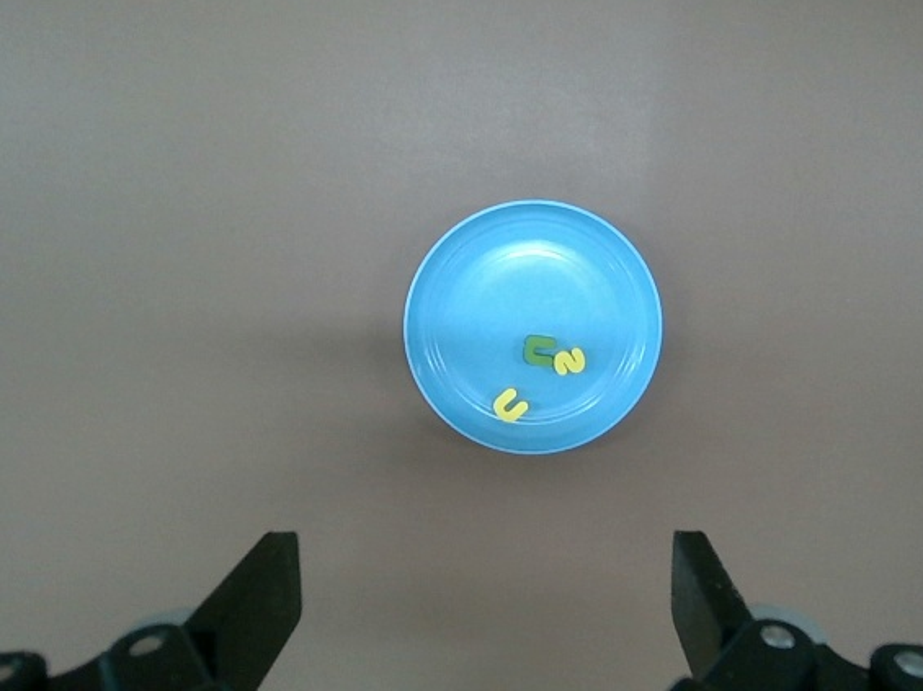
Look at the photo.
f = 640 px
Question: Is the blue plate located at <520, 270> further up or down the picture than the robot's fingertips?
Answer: Up

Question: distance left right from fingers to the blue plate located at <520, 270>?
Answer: Right: 4 millimetres

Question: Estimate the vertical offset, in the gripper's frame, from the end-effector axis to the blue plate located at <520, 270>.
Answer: Up: 61 millimetres

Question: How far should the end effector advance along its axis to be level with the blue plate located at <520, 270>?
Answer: 341 millimetres

